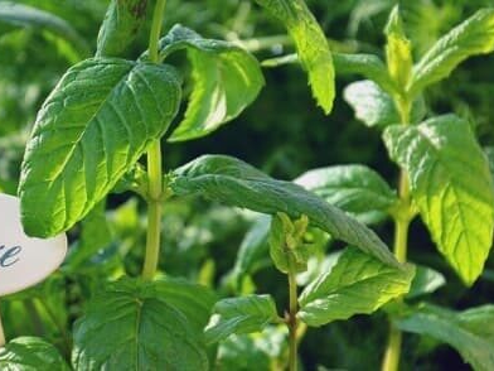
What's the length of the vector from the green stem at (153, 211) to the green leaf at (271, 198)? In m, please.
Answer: Approx. 0.057 meters
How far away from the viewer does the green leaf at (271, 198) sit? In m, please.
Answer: Approx. 0.826 meters
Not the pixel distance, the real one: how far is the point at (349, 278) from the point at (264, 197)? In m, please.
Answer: Approx. 0.050 meters
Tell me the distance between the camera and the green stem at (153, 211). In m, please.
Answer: Approx. 0.868 meters
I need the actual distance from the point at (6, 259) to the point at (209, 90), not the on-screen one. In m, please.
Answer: Approx. 0.113 meters
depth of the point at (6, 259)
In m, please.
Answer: Approx. 0.836 meters
